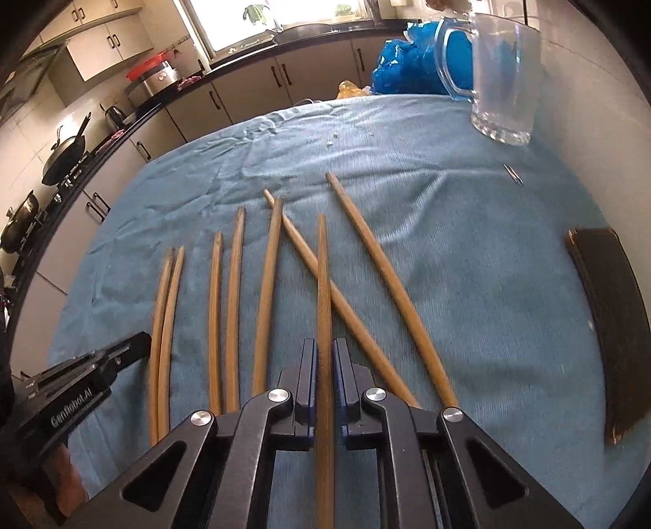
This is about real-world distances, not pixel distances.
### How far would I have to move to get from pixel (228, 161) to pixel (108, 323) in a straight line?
about 9.1 inches

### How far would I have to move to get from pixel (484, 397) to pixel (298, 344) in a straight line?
about 4.1 inches

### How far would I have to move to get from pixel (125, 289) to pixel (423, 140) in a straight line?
about 13.3 inches

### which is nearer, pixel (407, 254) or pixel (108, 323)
pixel (407, 254)

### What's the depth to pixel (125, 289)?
about 7.8 inches

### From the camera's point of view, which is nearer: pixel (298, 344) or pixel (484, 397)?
pixel (484, 397)

